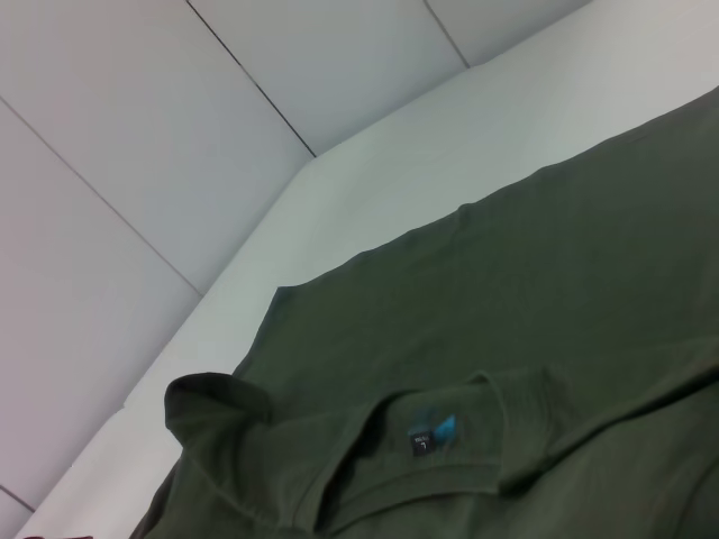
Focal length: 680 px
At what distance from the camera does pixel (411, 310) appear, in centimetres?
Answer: 57.3cm
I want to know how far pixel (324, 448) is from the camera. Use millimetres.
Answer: 501mm
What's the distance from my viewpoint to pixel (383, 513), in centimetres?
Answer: 40.4cm
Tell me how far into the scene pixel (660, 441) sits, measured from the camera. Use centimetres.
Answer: 30.6cm
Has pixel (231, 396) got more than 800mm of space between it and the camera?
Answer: No
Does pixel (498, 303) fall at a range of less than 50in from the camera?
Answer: Yes
